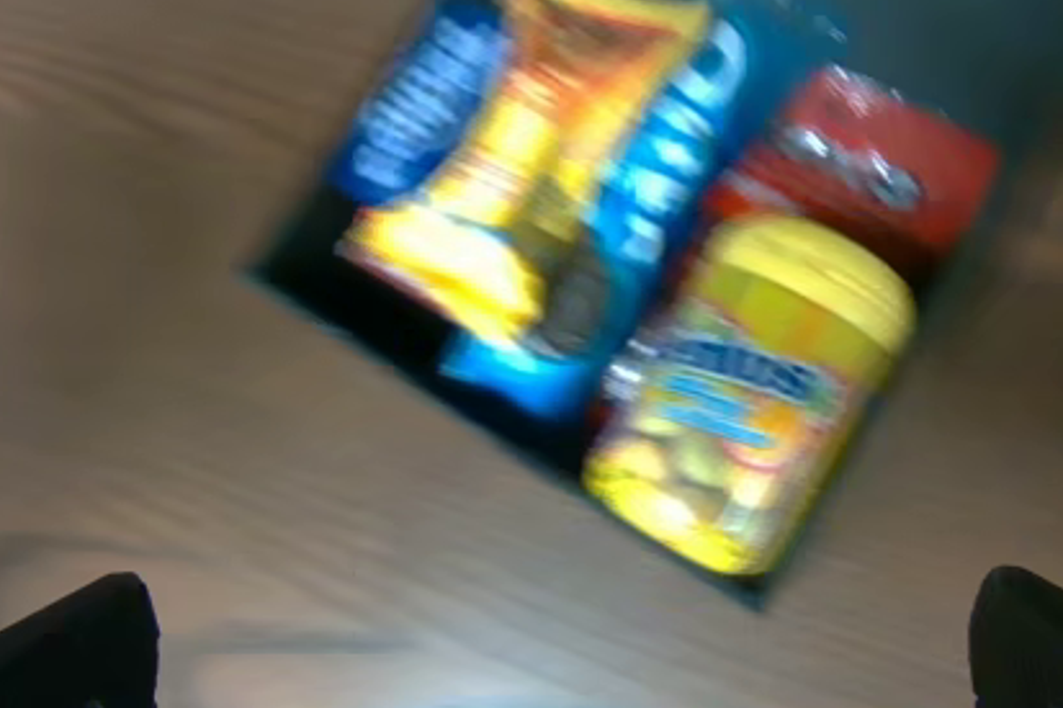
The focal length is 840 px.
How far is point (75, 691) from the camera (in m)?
0.080
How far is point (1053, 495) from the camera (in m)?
0.272
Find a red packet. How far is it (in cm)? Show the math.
Pixel: (863, 163)
Edge pixels: (757, 141), (977, 215)
Apparent size = √((977 − 757)² + (215 − 141)²) = 232 px
Real size ≈ 8.1 cm
Distance from the camera = focal length × real size / apparent size = 840 × 8.1 / 232 = 29.3 cm
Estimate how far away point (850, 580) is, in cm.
27.9
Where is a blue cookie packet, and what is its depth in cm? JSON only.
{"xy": [418, 114], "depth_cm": 27.8}
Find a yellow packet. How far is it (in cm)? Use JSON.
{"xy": [600, 37], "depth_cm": 28.4}
